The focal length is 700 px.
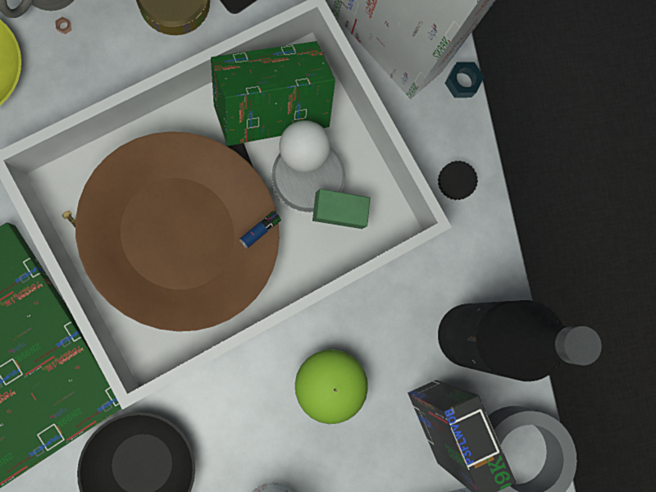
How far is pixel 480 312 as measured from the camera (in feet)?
2.33

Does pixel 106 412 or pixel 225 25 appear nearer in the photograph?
pixel 106 412

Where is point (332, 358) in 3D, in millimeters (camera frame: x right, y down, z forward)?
(5, 122, 762)

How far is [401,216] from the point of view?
0.85 metres

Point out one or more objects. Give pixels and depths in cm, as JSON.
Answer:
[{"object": "bowl", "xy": [136, 457], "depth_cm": 78.8}, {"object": "nut", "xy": [472, 75], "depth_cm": 86.3}, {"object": "ball", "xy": [304, 146], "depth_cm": 75.1}, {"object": "cap", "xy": [457, 180], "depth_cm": 84.8}]

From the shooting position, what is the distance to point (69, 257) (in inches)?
31.45

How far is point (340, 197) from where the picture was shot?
783mm

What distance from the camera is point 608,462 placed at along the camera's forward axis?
156.9 cm

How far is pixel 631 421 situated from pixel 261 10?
1257 mm

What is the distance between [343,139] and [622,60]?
1111mm

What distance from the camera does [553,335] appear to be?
0.57m

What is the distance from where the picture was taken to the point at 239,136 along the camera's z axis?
0.78 m

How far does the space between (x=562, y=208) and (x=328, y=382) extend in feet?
3.45

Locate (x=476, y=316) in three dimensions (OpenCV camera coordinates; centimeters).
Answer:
(15.1, 7.2, 71.1)

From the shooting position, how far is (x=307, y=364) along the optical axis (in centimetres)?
76.8

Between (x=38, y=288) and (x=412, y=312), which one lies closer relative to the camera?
(x=38, y=288)

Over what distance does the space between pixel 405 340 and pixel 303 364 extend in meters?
0.13

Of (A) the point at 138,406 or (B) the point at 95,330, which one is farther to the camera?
(A) the point at 138,406
